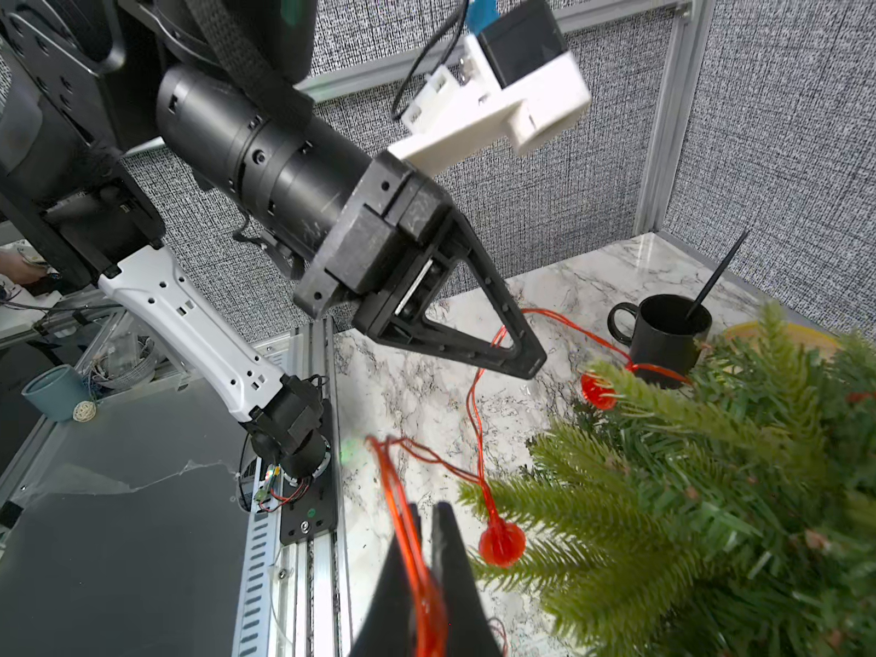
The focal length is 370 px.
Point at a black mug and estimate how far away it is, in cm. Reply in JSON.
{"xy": [667, 338], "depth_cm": 47.9}
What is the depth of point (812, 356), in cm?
15.0
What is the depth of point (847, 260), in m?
0.511
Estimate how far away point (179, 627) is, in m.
0.425
